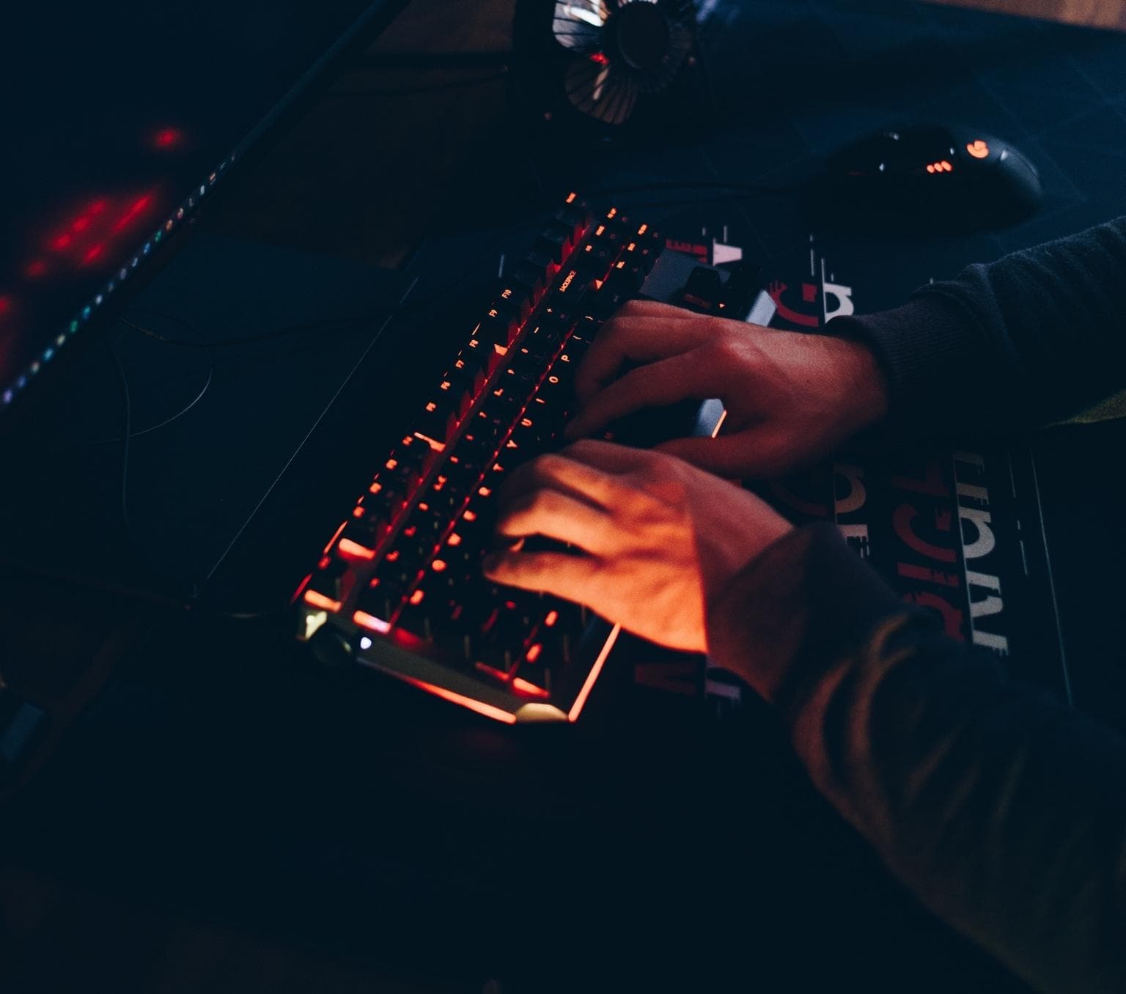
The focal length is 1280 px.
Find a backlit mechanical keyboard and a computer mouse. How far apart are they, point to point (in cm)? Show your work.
Backlit mechanical keyboard: pixel (455, 487), depth: about 67.1 cm
Computer mouse: pixel (932, 179), depth: about 85.3 cm
Gap in the image plane: about 36.6 cm
Depth gap = 85.3 - 67.1 = 18.2 cm
Total distance = sqrt(gap in the image plane^2 + depth gap^2) = sqrt(36.6^2 + 18.2^2) = 40.9 cm
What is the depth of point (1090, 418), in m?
0.772
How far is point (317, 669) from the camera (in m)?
0.660
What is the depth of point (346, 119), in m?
0.931
